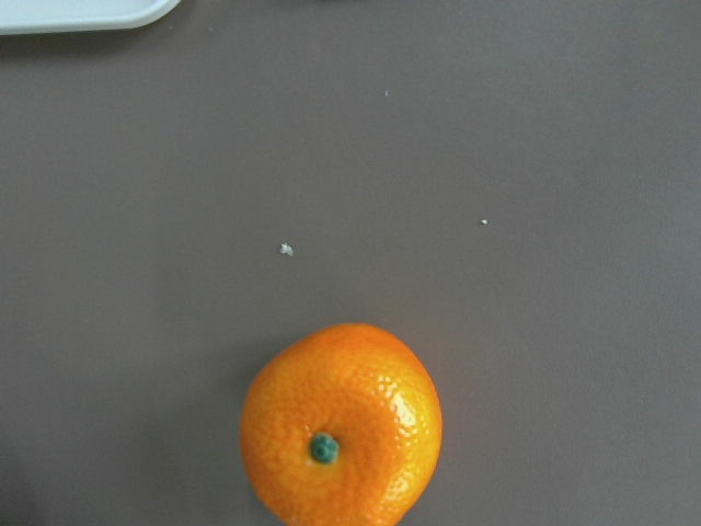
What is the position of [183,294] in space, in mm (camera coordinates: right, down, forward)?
(-76, 15, 230)

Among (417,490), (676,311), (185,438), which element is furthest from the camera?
(185,438)

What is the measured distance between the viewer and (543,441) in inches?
8.02

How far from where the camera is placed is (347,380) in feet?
0.535

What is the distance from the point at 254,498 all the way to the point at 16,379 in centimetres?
12.8

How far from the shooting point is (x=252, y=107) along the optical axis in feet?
0.751

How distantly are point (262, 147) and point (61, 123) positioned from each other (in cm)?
10.2

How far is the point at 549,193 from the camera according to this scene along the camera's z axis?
0.681ft

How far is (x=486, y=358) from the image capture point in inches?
8.21

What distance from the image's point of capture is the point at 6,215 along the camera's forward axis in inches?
9.70

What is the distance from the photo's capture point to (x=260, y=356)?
0.732 feet

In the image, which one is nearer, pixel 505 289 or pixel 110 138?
pixel 505 289

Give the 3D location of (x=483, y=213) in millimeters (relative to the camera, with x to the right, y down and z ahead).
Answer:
(55, -20, 211)

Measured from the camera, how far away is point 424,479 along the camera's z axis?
0.548 ft

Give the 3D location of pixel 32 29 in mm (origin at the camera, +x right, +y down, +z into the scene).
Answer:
(-151, -110, 238)

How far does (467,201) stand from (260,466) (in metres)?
0.130

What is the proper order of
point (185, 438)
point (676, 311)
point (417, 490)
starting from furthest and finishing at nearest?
point (185, 438), point (676, 311), point (417, 490)

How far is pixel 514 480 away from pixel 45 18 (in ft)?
0.969

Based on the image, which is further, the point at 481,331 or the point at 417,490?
the point at 481,331

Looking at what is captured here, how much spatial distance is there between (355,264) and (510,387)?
82 mm

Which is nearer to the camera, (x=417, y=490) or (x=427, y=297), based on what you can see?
(x=417, y=490)

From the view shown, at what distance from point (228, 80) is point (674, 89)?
18.8cm

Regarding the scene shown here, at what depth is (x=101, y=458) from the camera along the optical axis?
0.232m
